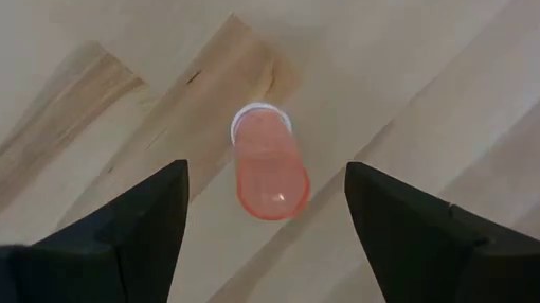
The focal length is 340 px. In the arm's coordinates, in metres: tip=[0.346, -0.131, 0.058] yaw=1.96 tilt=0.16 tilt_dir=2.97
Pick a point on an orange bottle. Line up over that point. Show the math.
Orange bottle: pixel (273, 184)
Spot straight below the gripper: (269, 175)
Error right in the image ~ -0.001 m
Error up in the image ~ 0.001 m
Image right, in the arm's axes = (cos(yaw), sin(yaw)) = (cos(1.96), sin(1.96)) = (-0.379, 0.925)
Image up, in the arm's axes = (-sin(yaw), cos(yaw)) = (-0.925, -0.379)
Move = error right * image right + error up * image up = -0.001 * (-0.379, 0.925) + 0.001 * (-0.925, -0.379) = (-0.001, -0.001) m
Target = tip + move = (0.346, -0.131) + (-0.001, -0.001) = (0.345, -0.132) m
Distance to move = sqrt((-0.001)**2 + (-0.001)**2) = 0.001 m
Lined up already (within 0.02 m)? 0.001 < 0.02, so yes
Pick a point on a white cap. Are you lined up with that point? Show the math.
White cap: pixel (254, 106)
Spot straight below the gripper: (269, 175)
Error right in the image ~ 0.001 m
Error up in the image ~ 0.013 m
Image right, in the arm's axes = (cos(yaw), sin(yaw)) = (cos(1.96), sin(1.96)) = (-0.379, 0.925)
Image up, in the arm's axes = (-sin(yaw), cos(yaw)) = (-0.925, -0.379)
Move = error right * image right + error up * image up = 0.001 * (-0.379, 0.925) + 0.013 * (-0.925, -0.379) = (-0.012, -0.004) m
Target = tip + move = (0.346, -0.131) + (-0.012, -0.004) = (0.334, -0.135) m
Distance to move = sqrt((-0.012)**2 + (-0.004)**2) = 0.013 m
Lined up (within 0.02 m)? 0.013 < 0.02, so yes
